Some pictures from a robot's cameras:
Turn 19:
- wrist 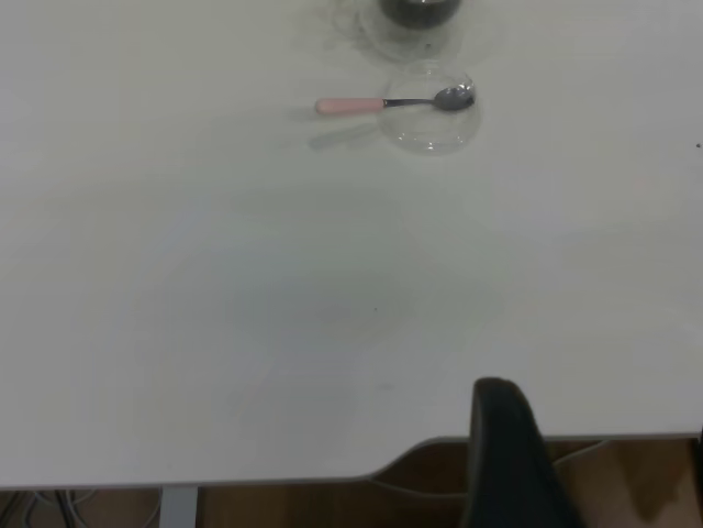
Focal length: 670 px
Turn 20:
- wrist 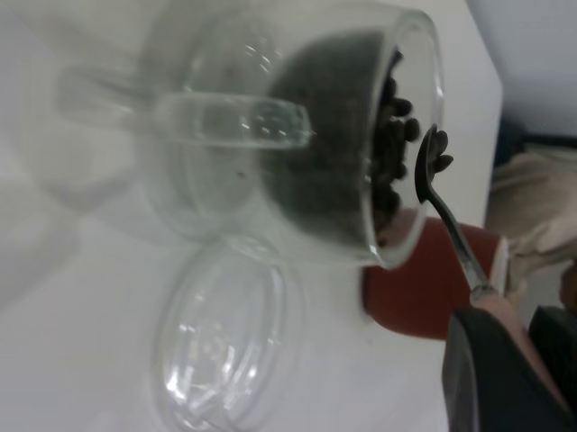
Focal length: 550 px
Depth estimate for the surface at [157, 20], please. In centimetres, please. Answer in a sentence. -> The surface at [157, 20] lies at roughly 19.1 cm from the camera.
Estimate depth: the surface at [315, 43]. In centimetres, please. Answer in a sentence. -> The photo places the surface at [315, 43] at a depth of 18.6 cm.
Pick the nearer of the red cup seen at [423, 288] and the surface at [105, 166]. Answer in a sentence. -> Measured from the camera, the closer of the red cup seen at [423, 288] and the surface at [105, 166] is the surface at [105, 166].
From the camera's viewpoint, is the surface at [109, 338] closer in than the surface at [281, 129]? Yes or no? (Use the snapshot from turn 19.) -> yes
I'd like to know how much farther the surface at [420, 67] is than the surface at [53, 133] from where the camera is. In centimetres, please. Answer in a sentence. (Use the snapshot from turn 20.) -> Along the viewing axis, the surface at [420, 67] lies beyond the surface at [53, 133] by 4.8 cm.
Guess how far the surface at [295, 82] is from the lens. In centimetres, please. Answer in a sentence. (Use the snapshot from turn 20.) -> Looking through the camera, the surface at [295, 82] is about 18.1 cm away.
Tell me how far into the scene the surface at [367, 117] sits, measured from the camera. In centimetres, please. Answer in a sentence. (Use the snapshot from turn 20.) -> Relative to the camera, the surface at [367, 117] sits at a depth of 16.0 cm.
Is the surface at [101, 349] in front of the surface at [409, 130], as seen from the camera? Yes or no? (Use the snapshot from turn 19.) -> yes
